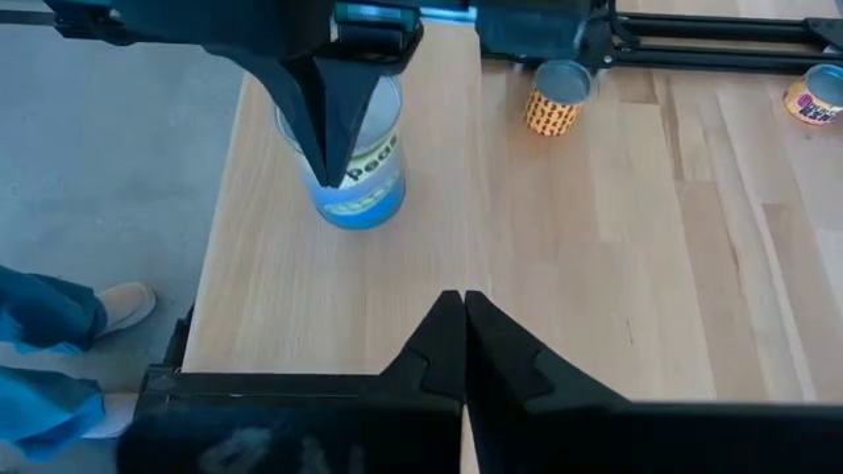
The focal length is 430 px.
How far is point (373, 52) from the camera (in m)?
0.15
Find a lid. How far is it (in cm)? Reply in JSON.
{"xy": [385, 103], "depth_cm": 21.6}
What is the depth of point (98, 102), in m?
1.49
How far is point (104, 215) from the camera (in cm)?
132.0
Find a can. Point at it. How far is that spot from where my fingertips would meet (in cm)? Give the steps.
Where the fingertips would meet: pixel (464, 305), depth: about 10.9 cm
Can: pixel (814, 94), depth: about 49.9 cm
Ahead = object depth - fingertip depth = 49.9 - 10.9 = 39.0 cm
Right of the fingertips: about 45.2 cm
Down from the fingertips: about -18.1 cm
Straight-line distance = sqrt(ahead^2 + right^2 + down^2) = sqrt(39.0^2 + 45.2^2 + (-18.1)^2) = 62.4 cm
